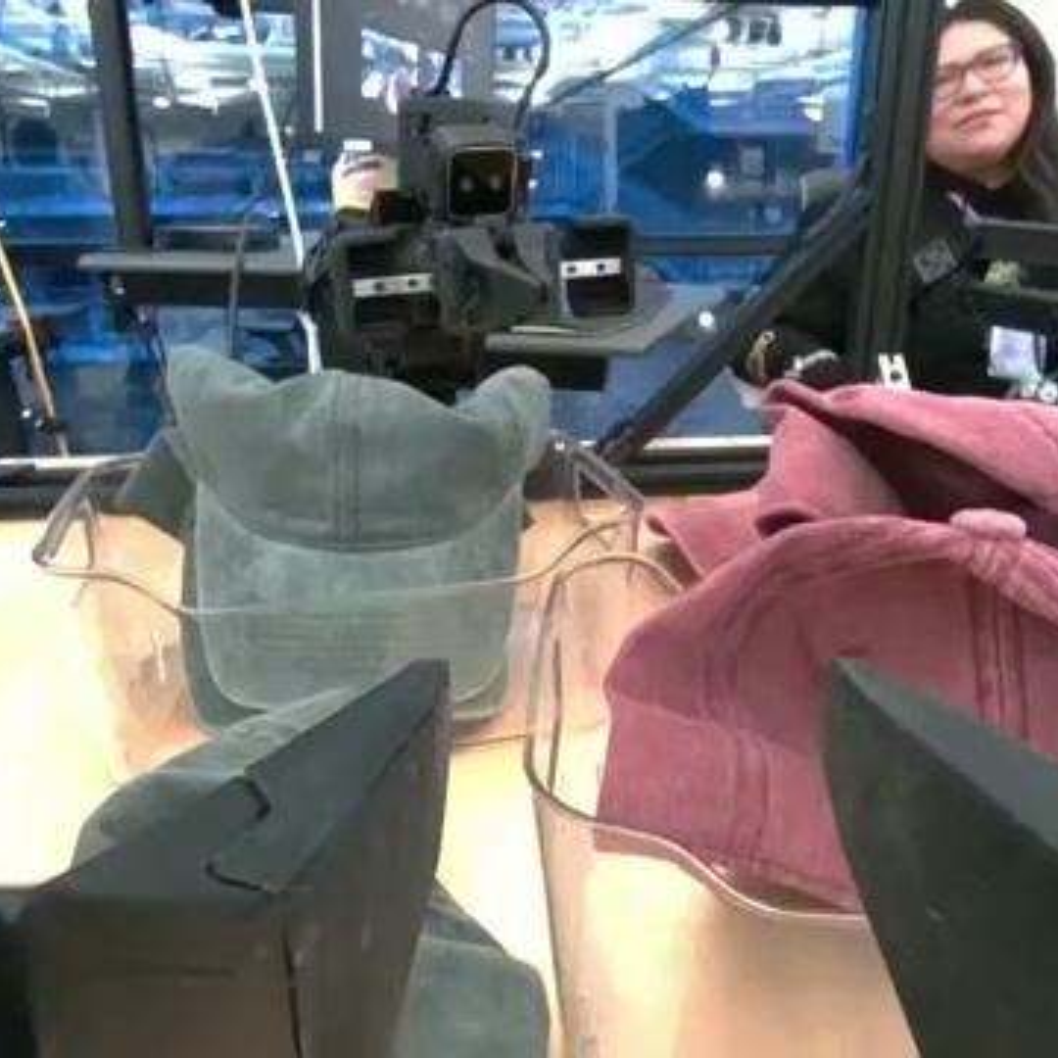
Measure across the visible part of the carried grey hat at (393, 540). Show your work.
Actual size ~ 15.6 cm
Edges: (189, 528), (517, 548)
Size in the image = sqrt((517 - 189)**2 + (548 - 528)**2) = 329 px
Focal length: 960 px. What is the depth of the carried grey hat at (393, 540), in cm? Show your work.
Distance from the camera = focal length * actual size / size in the image = 960 * 15.6 / 329 = 45.5 cm
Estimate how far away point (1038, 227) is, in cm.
87.4
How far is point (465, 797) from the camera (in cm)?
40.3
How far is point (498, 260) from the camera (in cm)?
53.3
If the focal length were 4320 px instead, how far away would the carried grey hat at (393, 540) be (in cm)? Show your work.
Distance from the camera = focal length * actual size / size in the image = 4320 * 15.6 / 329 = 204.8 cm
